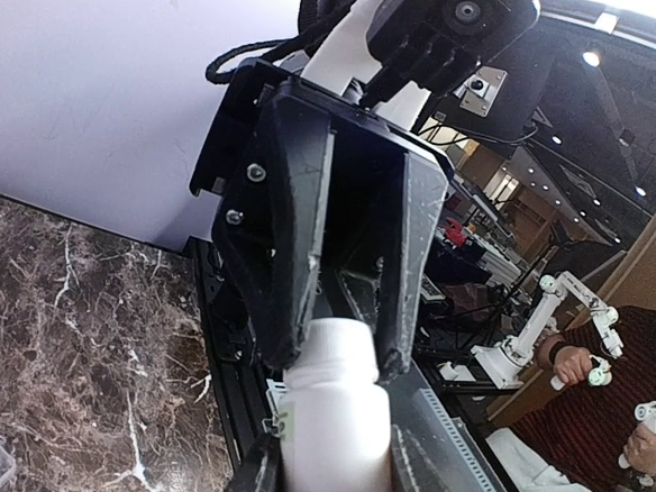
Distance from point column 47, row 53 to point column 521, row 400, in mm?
Approx. 2659 mm
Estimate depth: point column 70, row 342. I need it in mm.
Approx. 385 mm
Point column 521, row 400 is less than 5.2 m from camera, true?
Yes
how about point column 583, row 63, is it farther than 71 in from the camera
Yes
